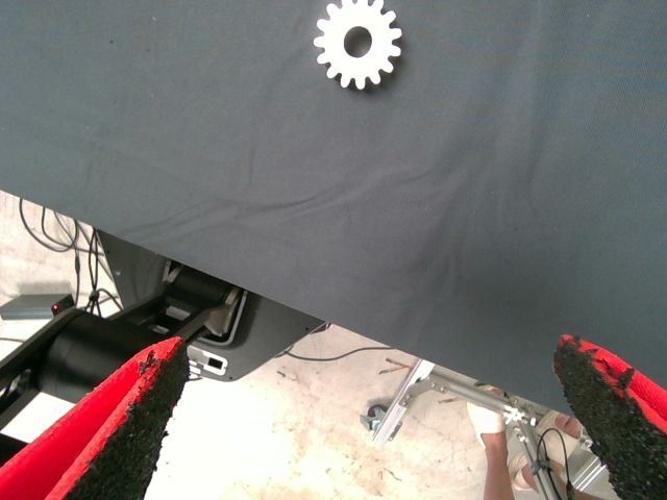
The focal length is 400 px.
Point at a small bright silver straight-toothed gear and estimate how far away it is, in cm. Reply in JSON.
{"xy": [355, 15], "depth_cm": 22.3}
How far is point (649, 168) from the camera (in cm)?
26.4
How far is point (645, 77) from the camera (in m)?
0.243
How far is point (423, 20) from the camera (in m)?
0.240
